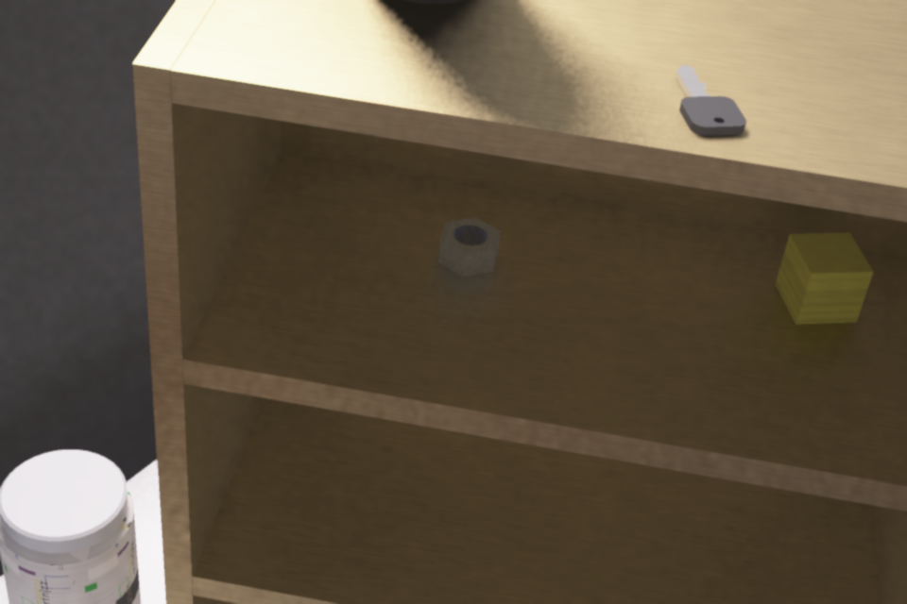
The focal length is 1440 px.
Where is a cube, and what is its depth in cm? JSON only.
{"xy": [823, 277], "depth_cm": 64.6}
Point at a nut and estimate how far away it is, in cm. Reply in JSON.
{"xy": [469, 246], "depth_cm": 66.4}
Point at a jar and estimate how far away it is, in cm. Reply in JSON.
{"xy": [68, 531], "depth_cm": 89.0}
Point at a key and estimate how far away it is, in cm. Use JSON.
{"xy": [708, 108], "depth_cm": 52.5}
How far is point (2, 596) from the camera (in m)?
1.04
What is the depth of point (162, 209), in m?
0.56
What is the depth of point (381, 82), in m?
0.53
